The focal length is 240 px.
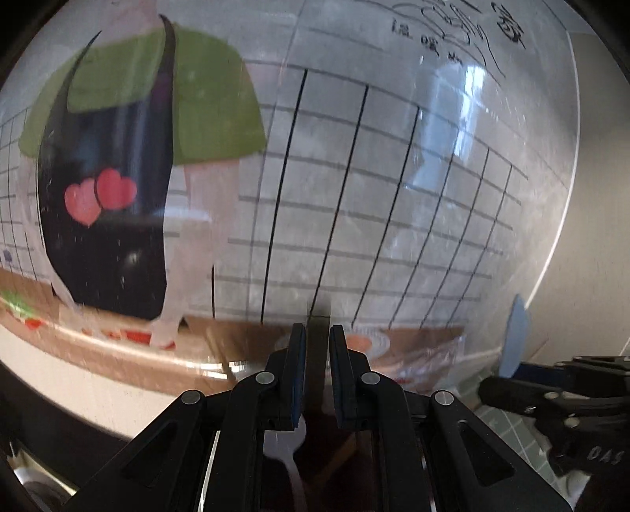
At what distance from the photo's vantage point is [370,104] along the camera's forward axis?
0.130 meters

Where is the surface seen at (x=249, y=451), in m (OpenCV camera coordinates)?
(-0.017, 0.048, 0.047)

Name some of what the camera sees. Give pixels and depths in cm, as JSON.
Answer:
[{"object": "white spoon", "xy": [289, 445], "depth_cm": 13.3}]

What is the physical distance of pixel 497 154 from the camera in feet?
0.513

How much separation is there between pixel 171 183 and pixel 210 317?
0.363 ft

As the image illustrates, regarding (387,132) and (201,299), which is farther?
(201,299)

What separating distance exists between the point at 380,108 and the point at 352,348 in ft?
0.687

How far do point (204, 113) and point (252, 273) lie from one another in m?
0.117

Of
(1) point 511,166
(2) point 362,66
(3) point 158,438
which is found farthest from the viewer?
(1) point 511,166

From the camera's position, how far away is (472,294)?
229 millimetres

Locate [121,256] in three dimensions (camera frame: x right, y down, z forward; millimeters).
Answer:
(-154, -8, 146)

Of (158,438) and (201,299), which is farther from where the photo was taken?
(201,299)

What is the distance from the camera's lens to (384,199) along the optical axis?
163mm

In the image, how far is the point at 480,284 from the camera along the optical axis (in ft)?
0.735

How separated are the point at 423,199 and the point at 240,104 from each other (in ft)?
0.474

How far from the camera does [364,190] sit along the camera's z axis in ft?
0.518

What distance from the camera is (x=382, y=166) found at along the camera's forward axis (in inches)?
5.96

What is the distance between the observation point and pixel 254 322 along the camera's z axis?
0.639ft
